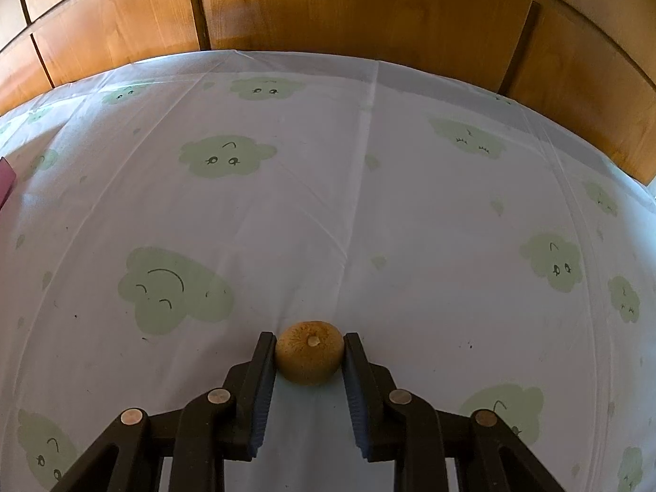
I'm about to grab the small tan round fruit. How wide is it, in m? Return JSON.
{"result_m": 0.026}
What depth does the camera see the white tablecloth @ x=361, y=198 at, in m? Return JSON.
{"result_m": 0.161}
